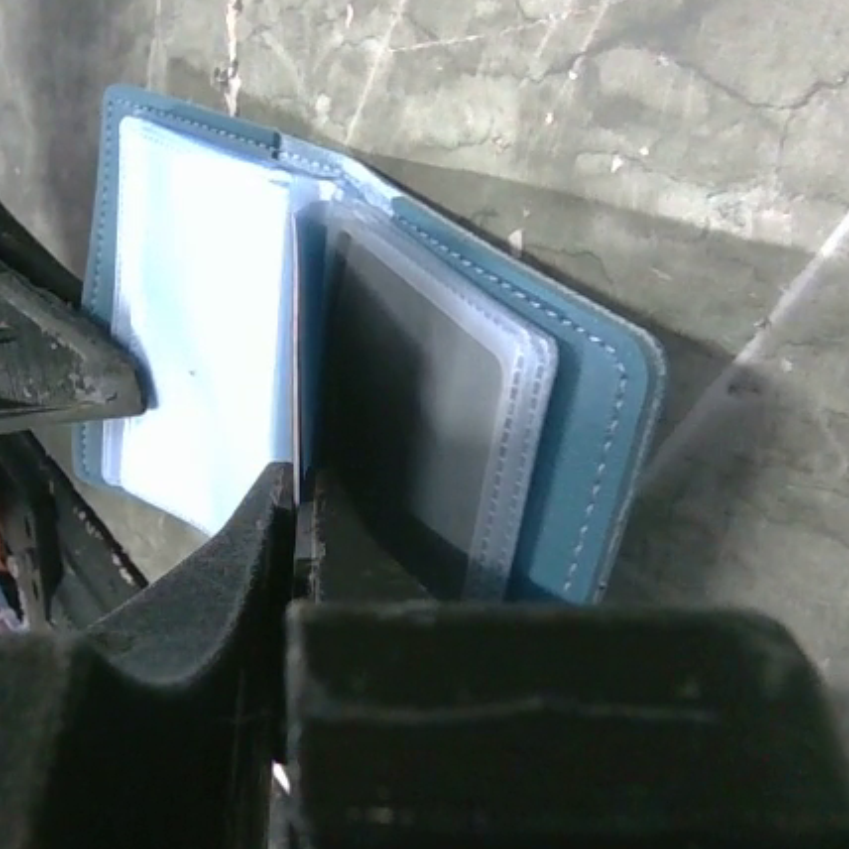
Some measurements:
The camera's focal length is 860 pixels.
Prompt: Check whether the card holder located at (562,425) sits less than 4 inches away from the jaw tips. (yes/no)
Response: Yes.

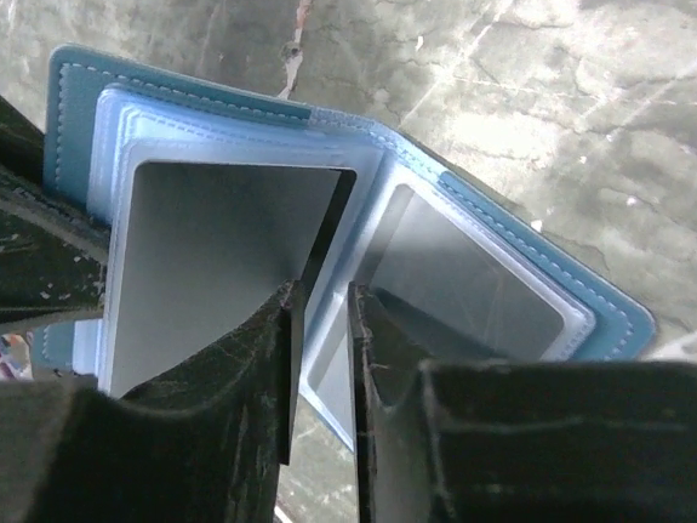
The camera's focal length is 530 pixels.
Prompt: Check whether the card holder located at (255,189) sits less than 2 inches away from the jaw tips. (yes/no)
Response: Yes.

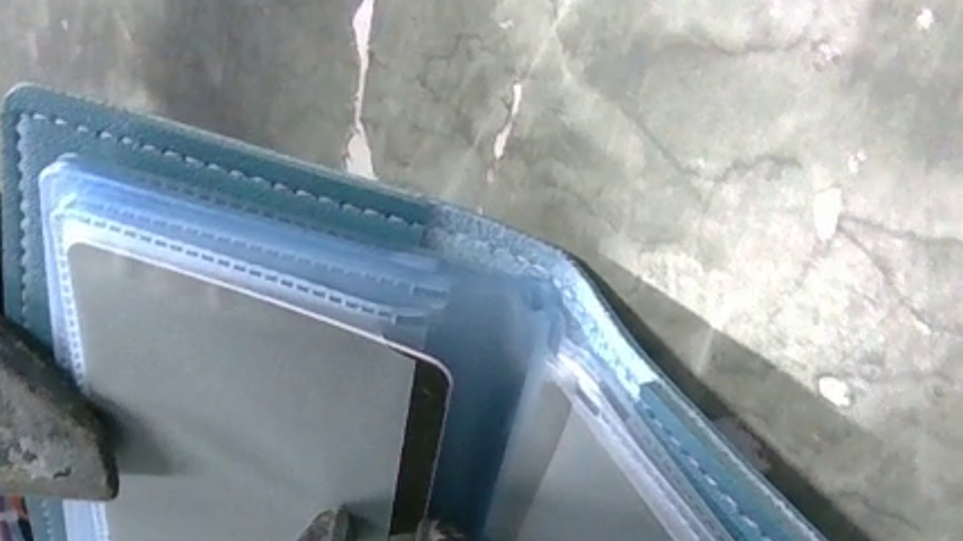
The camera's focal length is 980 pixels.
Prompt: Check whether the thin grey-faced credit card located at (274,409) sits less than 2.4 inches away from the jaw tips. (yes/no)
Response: Yes.

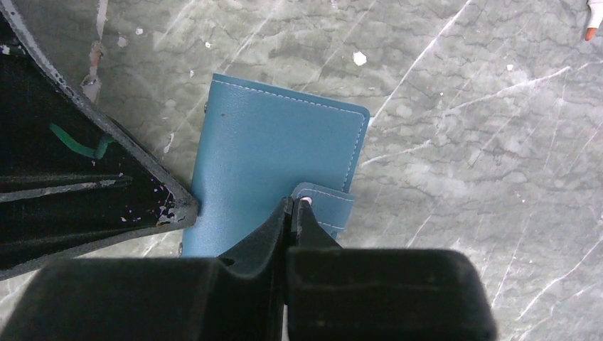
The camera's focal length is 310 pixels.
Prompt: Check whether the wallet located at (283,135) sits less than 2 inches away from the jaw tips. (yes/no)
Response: Yes.

